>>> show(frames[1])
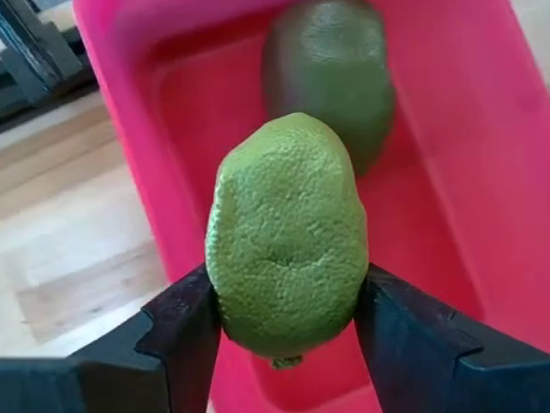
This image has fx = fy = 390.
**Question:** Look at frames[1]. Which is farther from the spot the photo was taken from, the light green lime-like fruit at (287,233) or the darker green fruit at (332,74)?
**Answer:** The darker green fruit is further away.

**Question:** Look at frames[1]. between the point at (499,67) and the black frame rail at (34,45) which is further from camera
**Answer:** The point at (499,67) is further.

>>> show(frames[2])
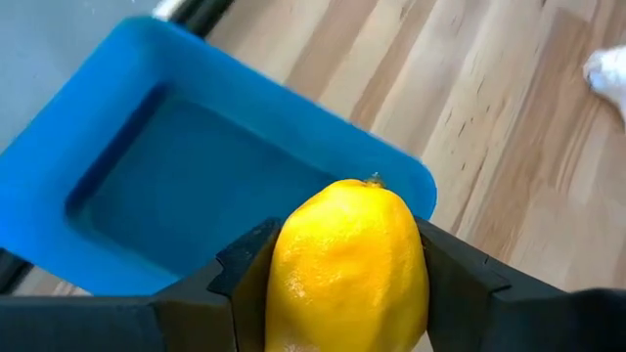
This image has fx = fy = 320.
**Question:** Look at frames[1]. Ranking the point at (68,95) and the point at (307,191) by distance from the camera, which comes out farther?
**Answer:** It's the point at (68,95).

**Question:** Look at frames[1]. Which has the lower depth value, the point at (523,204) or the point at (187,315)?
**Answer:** Going with the point at (187,315).

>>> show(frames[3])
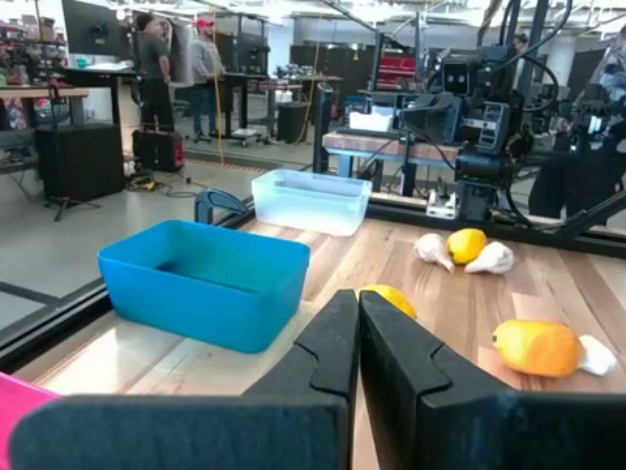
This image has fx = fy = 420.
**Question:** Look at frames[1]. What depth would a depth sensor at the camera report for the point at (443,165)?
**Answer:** Depth: 18.9cm.

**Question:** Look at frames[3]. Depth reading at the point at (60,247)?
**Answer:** Estimated at 266.7cm.

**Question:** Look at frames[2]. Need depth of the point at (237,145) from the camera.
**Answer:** It's about 21.4cm away.

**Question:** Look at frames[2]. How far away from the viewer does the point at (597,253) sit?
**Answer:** The point at (597,253) sits about 23.0cm away.

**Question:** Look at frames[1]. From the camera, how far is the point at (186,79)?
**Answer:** 18.1cm from the camera.

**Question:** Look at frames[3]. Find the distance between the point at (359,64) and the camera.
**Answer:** Its depth is about 494.7cm.

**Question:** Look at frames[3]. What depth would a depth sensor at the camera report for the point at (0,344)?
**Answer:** I'd estimate 35.0cm.

